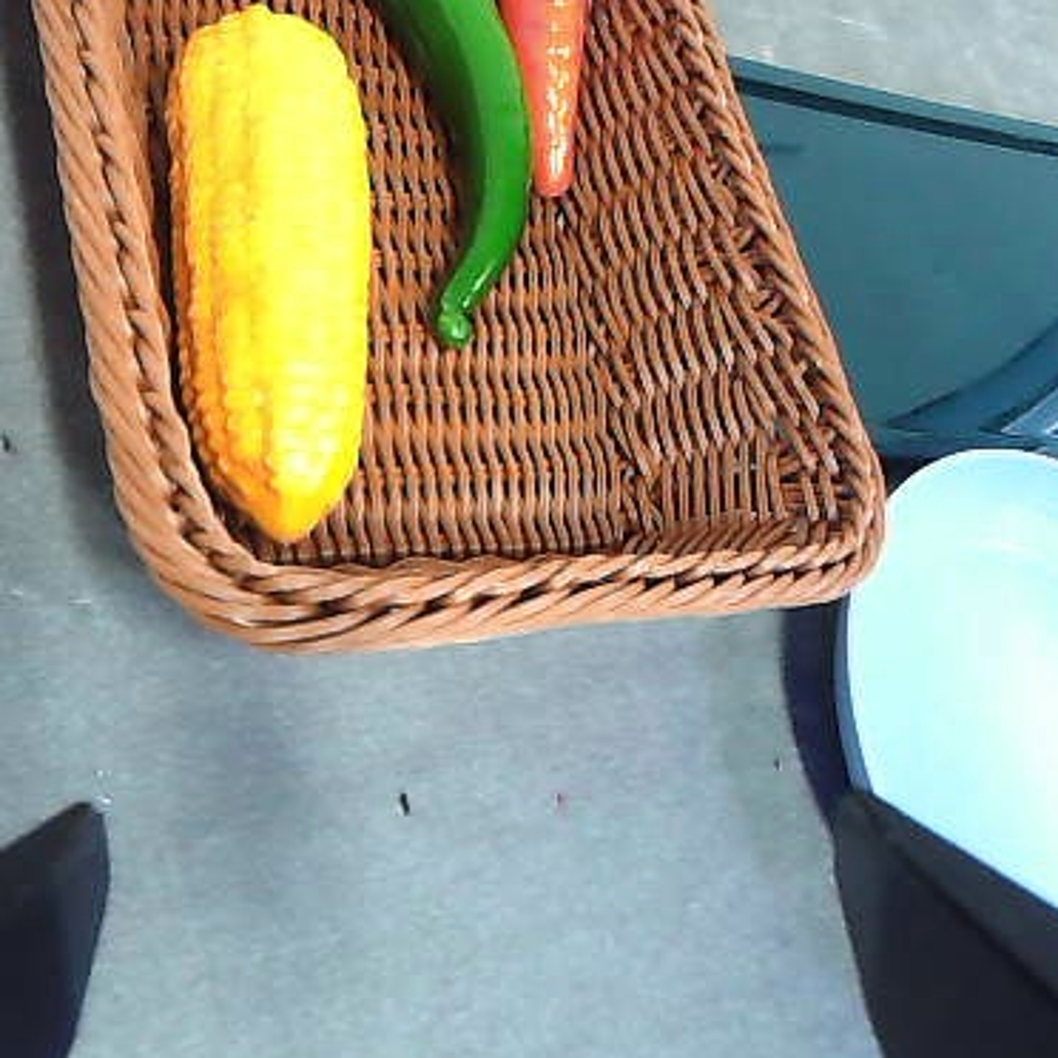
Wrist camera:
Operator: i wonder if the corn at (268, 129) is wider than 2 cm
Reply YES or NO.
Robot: YES
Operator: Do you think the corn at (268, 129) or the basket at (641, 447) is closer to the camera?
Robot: The corn
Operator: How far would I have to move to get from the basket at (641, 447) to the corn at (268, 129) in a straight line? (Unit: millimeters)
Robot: 133 mm
